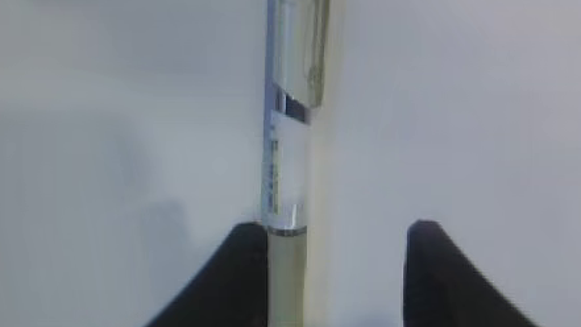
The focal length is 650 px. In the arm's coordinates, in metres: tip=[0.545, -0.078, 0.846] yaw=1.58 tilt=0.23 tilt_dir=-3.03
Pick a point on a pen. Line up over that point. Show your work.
Pen: pixel (289, 148)
Where the gripper would land: (340, 173)
Gap right in the image ≈ -0.014 m
Gap up in the image ≈ 0.009 m
Image right, in the arm's axes = (cos(yaw), sin(yaw)) = (cos(1.58), sin(1.58)) = (-0.009, 1.000)
Image up, in the arm's axes = (-sin(yaw), cos(yaw)) = (-1.000, -0.009)
Move = gap right × image right + gap up × image up = -0.014 × (-0.009, 1.000) + 0.009 × (-1.000, -0.009) = (-0.009, -0.014) m
Goal = tip + move = (0.545, -0.078) + (-0.009, -0.014) = (0.536, -0.092) m
Length of the move = √((-0.009)² + (-0.014)²) = 0.017 m
Lined up already (within 0.02 m)? 0.017 < 0.02, so yes
